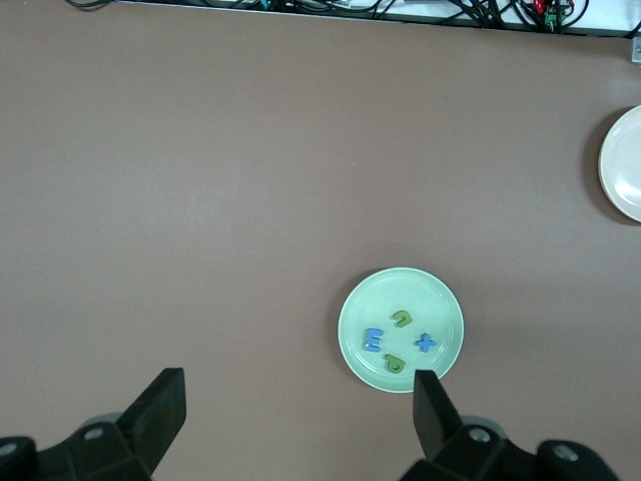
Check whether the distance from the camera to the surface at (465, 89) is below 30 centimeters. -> no
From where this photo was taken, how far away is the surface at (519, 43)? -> The surface at (519, 43) sits about 63.9 centimeters away.
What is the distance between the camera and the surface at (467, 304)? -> It's 64.1 centimeters away.
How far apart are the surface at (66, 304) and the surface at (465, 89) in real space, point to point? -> Estimated: 74.1 centimeters.
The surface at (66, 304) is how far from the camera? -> It's 62.6 centimeters away.
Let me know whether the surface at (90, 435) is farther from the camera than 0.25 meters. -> no
